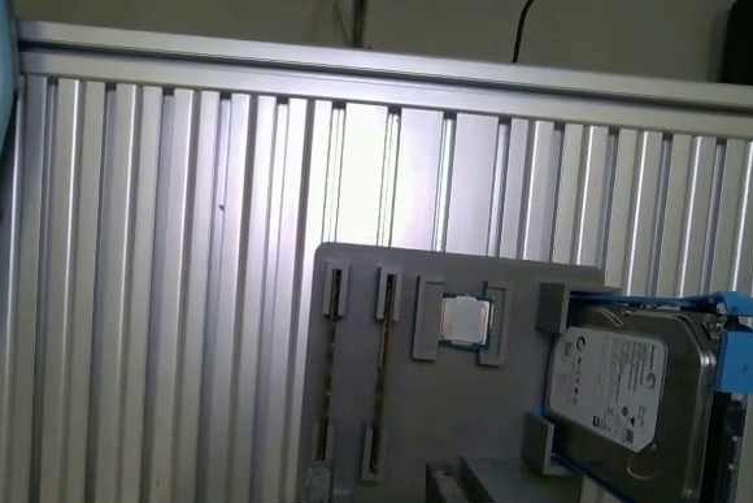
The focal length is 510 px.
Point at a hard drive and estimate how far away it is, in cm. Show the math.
Pixel: (638, 408)
Opposite edges: (632, 500), (657, 308)
Size in the image = √((657 - 632)² + (500 - 308)²) = 194 px
True size ≈ 9.8 cm
Depth = focal length · true size / size in the image = 510 · 9.8 / 194 = 25.8 cm
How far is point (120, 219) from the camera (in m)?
0.359
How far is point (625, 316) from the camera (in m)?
0.279
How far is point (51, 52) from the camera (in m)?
0.355
